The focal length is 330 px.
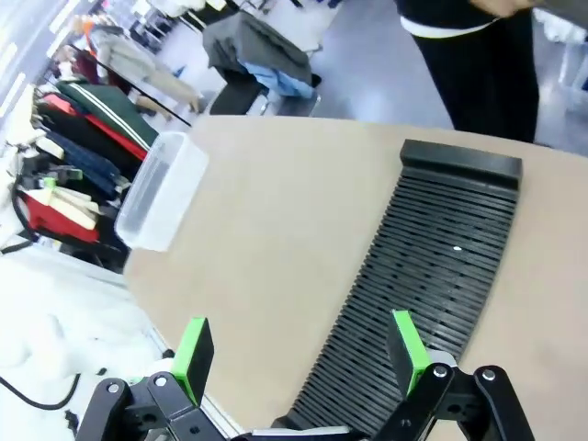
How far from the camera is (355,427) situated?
1.222 feet

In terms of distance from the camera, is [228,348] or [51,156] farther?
[51,156]

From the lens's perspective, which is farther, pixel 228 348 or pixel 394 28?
pixel 394 28

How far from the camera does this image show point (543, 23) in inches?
47.58

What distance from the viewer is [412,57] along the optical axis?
5.799 ft

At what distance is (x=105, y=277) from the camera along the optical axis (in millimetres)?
2105

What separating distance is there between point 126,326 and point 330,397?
1.983 m

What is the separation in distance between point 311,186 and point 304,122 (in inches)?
6.72

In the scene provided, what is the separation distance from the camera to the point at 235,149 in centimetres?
81.8

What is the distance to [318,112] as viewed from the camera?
2099mm

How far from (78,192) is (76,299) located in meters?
0.656

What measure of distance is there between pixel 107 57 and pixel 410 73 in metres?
2.587

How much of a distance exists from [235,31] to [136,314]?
6.180 ft

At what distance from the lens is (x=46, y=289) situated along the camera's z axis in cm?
154.5

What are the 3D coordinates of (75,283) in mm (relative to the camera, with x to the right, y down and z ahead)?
(-1356, 343, 1729)

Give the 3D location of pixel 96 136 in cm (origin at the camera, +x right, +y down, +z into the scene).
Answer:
(-111.1, -51.3, 158.0)

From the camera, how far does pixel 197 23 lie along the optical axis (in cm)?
198.3

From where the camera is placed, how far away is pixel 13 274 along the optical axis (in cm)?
138.2

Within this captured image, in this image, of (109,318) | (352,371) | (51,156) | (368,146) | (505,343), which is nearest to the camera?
(505,343)

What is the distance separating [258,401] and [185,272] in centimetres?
37.9

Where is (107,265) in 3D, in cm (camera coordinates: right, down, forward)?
(-145.4, 28.8, 229.9)

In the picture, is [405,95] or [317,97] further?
[317,97]

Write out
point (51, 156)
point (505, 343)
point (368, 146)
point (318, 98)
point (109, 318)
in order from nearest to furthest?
point (505, 343) < point (368, 146) < point (51, 156) < point (109, 318) < point (318, 98)
